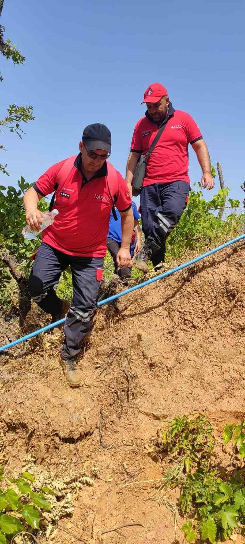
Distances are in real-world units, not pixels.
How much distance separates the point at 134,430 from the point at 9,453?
1117mm

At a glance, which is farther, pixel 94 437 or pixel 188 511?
pixel 94 437

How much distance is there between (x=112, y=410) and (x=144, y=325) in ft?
2.69

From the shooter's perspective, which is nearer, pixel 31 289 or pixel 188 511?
pixel 188 511

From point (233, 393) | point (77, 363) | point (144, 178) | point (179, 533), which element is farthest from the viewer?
point (144, 178)

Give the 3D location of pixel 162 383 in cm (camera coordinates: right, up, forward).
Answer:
(35, -98, 335)

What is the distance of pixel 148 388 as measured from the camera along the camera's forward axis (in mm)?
3346

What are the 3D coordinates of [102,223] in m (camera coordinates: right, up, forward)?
(-0.18, 0.43, 3.38)

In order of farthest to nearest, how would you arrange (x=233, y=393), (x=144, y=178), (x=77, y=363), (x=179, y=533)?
(x=144, y=178) → (x=77, y=363) → (x=233, y=393) → (x=179, y=533)

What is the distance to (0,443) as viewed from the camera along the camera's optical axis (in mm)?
3324

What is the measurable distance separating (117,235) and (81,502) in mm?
2844

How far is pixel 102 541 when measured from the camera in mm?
2584

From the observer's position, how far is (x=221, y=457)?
9.05 ft

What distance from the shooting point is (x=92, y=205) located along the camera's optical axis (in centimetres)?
329

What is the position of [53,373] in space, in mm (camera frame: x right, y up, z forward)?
(-652, -960, 3582)

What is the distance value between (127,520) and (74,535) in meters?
0.40

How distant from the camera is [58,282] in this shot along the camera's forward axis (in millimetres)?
3666

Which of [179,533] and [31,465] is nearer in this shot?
[179,533]

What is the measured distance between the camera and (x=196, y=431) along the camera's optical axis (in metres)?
2.86

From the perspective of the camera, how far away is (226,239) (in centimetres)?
387

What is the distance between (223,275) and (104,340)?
1.30m

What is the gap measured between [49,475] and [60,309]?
1.50 metres

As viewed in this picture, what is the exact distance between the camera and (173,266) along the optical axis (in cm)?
400
